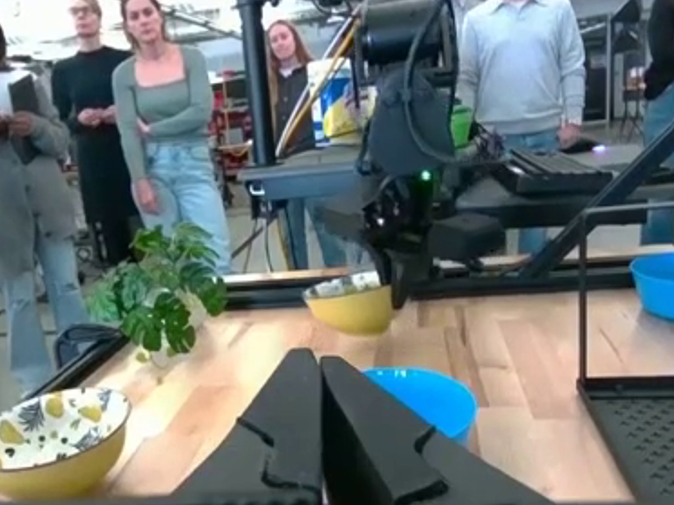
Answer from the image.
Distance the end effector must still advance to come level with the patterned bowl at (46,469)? The patterned bowl at (46,469) is 23.3 cm ahead.
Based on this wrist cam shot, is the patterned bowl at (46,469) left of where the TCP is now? Yes.
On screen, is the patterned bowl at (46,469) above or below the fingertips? The patterned bowl at (46,469) appears below the fingertips in the image.
